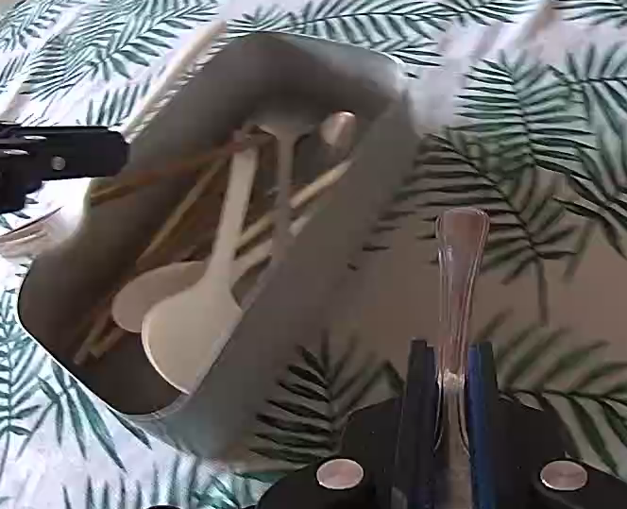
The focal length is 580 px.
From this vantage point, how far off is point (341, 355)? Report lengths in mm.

256 mm

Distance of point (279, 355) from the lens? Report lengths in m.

0.251 m

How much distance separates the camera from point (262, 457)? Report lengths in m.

0.239 m

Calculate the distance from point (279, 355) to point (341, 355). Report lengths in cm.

2.7 cm

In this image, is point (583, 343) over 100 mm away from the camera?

Yes

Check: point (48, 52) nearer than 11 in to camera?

No

